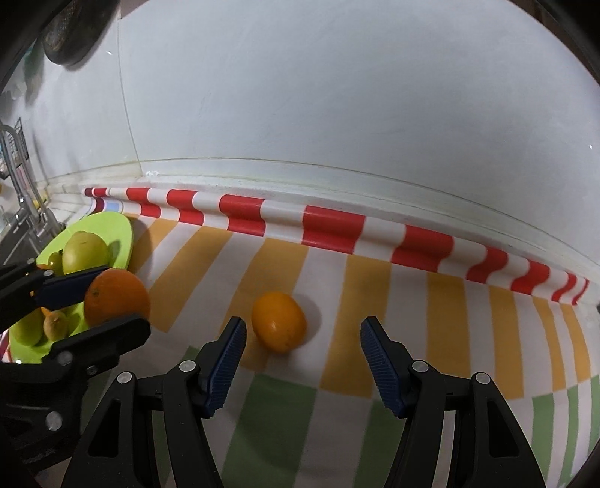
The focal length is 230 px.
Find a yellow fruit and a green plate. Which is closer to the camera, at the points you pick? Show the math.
Yellow fruit: at (278, 319), depth ≈ 11.9 cm
Green plate: at (111, 226), depth ≈ 19.0 cm
Comparison: 11.9 < 19.0
Answer: yellow fruit
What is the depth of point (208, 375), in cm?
7.2
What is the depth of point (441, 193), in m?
0.152
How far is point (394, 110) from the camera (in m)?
0.122
